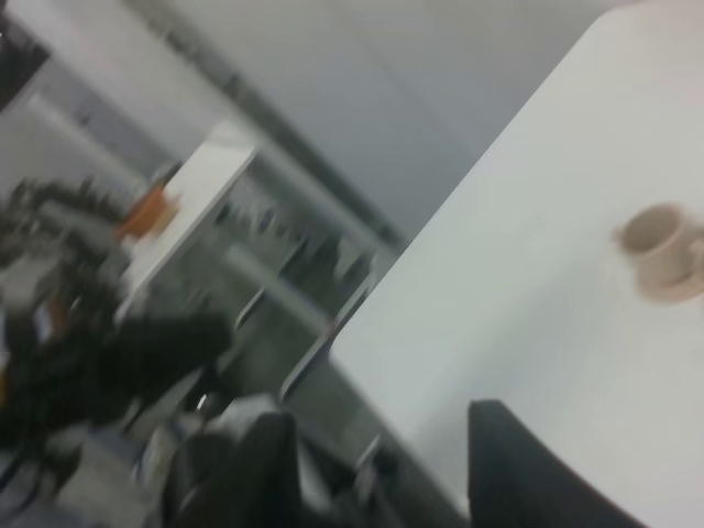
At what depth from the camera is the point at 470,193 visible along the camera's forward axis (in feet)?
2.88

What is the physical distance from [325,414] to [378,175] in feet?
2.97

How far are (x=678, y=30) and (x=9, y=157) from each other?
349.4cm

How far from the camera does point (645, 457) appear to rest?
18.13 inches

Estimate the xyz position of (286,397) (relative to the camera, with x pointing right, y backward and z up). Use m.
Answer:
(-0.281, -2.762, -0.548)

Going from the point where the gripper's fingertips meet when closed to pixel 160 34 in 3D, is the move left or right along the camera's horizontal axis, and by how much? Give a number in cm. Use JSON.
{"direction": "left", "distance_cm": 61.8}

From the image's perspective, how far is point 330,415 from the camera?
2.45 metres

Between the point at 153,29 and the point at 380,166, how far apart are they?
2.735 feet

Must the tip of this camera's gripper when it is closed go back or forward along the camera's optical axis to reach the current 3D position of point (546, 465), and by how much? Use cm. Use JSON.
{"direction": "back", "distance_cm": 2.7}

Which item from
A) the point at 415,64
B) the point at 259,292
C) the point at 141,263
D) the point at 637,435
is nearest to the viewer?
the point at 637,435

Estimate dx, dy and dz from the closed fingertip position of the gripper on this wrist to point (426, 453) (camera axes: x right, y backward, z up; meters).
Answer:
(0.064, -0.506, -0.146)

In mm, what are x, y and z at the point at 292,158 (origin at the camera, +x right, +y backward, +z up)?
(-214, -2285, 361)

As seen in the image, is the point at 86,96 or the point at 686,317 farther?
the point at 86,96

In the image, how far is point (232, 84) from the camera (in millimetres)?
2207

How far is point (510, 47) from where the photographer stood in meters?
1.36

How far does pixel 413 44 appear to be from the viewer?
1.66 metres

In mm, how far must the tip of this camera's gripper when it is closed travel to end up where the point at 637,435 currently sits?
416

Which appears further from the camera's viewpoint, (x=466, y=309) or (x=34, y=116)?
(x=34, y=116)

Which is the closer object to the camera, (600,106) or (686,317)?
(686,317)

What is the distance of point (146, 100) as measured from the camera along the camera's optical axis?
2.56 meters

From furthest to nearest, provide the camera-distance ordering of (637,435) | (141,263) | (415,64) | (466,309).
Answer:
(141,263), (415,64), (466,309), (637,435)

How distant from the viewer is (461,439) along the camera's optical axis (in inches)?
23.75

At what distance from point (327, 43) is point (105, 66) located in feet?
3.73

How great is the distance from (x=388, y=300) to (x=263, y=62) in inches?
55.02

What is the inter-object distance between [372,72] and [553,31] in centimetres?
76.2

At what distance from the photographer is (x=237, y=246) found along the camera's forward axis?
8.565 ft

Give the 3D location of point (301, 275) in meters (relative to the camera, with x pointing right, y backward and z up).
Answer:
(-0.258, -3.275, -0.053)
